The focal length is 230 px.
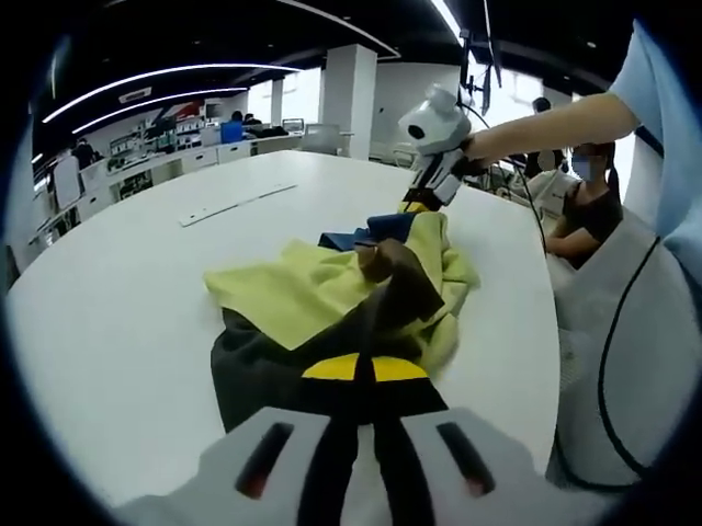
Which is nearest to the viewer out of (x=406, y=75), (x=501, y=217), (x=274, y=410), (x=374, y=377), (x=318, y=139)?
(x=274, y=410)

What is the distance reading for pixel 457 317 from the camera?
213 mm

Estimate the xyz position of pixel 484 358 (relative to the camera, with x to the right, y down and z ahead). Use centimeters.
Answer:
(10.8, 8.9, 17.0)

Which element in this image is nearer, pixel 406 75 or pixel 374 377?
pixel 374 377

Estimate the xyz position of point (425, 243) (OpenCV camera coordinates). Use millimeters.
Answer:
(62, -14, 222)

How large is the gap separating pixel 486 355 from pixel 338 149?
2.952m

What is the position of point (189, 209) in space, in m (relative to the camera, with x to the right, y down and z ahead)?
(-0.379, -0.105, 0.397)

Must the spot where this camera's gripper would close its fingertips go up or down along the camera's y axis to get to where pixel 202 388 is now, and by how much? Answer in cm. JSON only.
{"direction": "down", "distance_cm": 4.9}

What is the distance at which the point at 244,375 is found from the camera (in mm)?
124

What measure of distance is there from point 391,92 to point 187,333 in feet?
18.678

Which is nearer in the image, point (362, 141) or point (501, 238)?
point (501, 238)

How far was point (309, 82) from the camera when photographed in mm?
4490

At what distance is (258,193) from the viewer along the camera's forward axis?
0.479 meters

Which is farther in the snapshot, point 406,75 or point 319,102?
point 319,102

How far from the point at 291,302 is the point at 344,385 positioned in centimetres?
12.6

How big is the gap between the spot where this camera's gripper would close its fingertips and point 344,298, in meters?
0.078

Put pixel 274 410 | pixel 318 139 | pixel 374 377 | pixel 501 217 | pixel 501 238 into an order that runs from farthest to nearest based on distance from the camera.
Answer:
pixel 318 139, pixel 501 217, pixel 501 238, pixel 374 377, pixel 274 410

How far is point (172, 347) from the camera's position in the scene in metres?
0.144

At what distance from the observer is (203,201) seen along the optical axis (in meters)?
0.440

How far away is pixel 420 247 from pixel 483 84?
189.0 centimetres

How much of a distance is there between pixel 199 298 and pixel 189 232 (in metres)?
0.187

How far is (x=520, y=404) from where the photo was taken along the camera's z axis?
0.126 meters

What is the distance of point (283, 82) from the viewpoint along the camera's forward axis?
188.65 inches

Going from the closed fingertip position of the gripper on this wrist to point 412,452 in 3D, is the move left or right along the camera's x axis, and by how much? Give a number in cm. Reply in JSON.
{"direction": "right", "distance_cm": 1.7}

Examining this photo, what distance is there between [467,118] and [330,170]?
0.531 meters

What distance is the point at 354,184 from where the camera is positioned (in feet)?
1.864

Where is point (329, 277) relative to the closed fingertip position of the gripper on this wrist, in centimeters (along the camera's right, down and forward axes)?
(-2.8, -3.2, 9.2)
